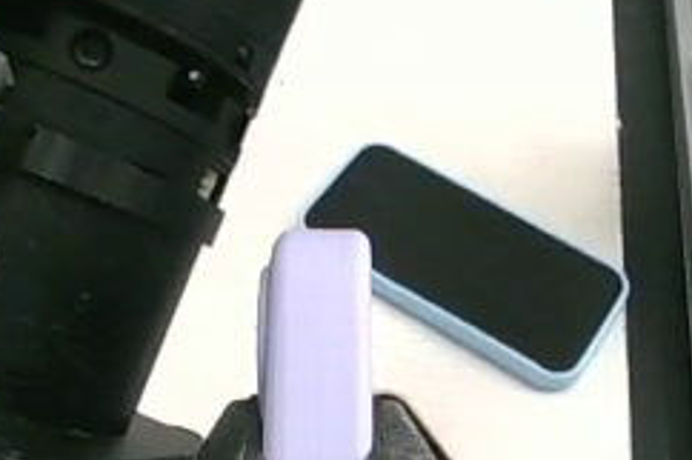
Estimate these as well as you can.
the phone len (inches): 5.8
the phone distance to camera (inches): 20.8
